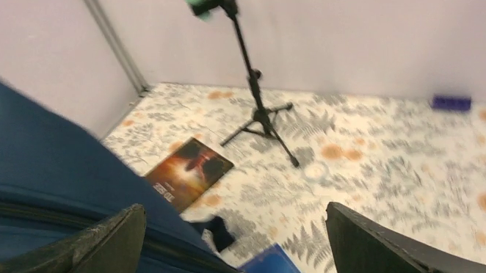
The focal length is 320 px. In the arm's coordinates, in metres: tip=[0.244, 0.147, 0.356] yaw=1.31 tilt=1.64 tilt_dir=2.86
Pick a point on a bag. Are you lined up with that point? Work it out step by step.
Bag: at (24, 181)
Spot straight below the gripper: below the picture
Offset right in the picture: about -0.086 m
Offset up in the picture: about 0.004 m
Picture right, in the arm's axes = (cos(yaw), sin(yaw)) = (cos(1.31), sin(1.31)) = (0.258, 0.966)
Picture up, in the arm's axes = (-sin(yaw), cos(yaw)) = (-0.966, 0.258)
Move = offset right * picture right + offset up * picture up = -0.086 * (0.258, 0.966) + 0.004 * (-0.966, 0.258) = (-0.026, -0.082) m
Goal = tip + move = (0.244, 0.147) + (-0.026, -0.082) = (0.218, 0.065) m
Length of the move = sqrt((-0.026)^2 + (-0.082)^2) = 0.086 m
Lined up (within 0.02 m)? 0.086 >= 0.02, so no
